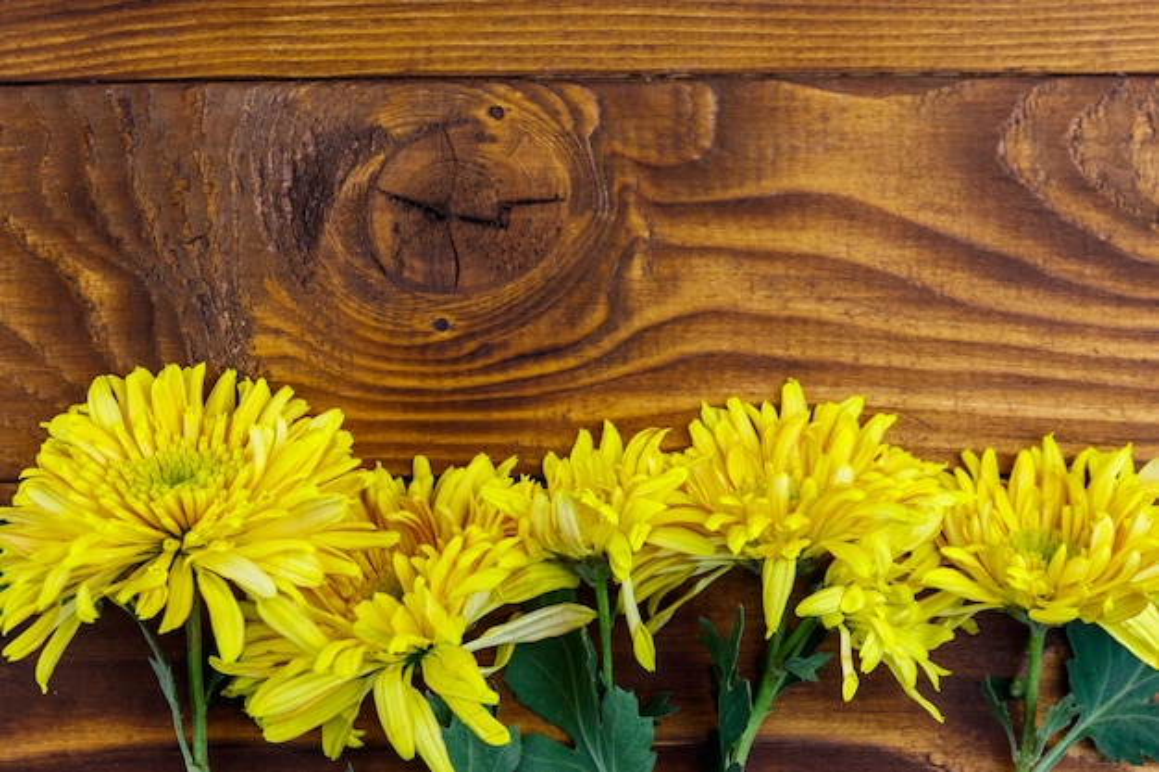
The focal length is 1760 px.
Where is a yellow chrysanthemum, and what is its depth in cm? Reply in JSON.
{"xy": [802, 484], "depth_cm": 38.4}
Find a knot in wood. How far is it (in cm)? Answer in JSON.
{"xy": [469, 204], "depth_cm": 42.0}
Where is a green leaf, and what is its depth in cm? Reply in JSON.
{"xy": [1000, 706], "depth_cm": 41.5}
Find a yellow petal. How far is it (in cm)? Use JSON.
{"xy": [223, 615], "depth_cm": 36.8}
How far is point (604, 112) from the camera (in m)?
0.420
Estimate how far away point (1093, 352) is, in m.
0.425
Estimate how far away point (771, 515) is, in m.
0.378
